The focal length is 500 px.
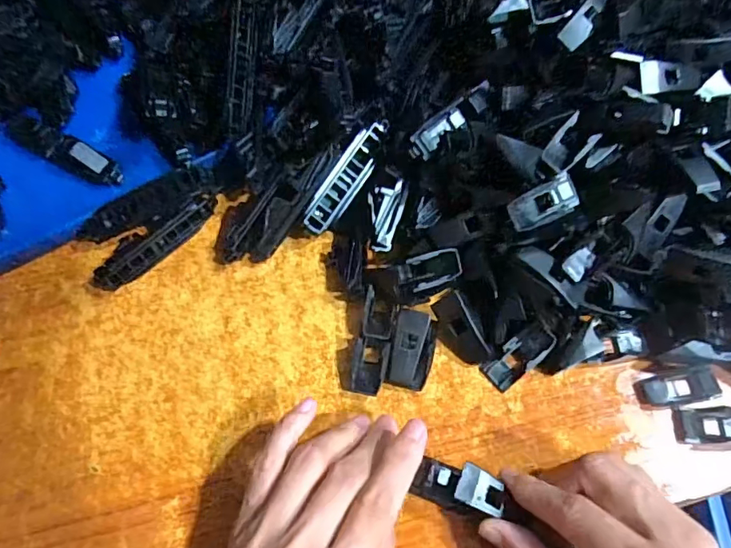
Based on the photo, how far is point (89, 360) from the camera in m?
0.28

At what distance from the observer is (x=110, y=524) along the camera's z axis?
0.811 feet

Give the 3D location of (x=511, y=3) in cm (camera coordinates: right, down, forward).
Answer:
(8.7, -16.2, 30.1)

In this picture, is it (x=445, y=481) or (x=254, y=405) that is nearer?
(x=445, y=481)

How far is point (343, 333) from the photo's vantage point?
29.0cm

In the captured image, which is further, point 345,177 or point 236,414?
point 345,177

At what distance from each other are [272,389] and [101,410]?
9.2cm

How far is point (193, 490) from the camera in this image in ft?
0.83

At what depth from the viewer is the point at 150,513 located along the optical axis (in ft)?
0.82

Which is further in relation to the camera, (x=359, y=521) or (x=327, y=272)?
(x=327, y=272)

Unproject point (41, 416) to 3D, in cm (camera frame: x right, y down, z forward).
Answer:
(-17.3, 7.6, 26.8)

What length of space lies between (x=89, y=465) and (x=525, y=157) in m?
0.28

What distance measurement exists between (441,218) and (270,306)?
112mm

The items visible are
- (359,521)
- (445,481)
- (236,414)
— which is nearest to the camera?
(359,521)

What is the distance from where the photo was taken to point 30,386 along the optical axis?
0.28 metres

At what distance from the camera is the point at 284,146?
1.014ft

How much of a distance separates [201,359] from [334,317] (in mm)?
78

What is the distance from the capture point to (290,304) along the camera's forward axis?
0.30 m

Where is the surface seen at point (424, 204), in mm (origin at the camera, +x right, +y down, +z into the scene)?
(33, -40, 285)

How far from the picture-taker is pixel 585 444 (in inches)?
10.49

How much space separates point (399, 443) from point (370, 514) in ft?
0.11

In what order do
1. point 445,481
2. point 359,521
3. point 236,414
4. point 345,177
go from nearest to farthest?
point 359,521, point 445,481, point 236,414, point 345,177
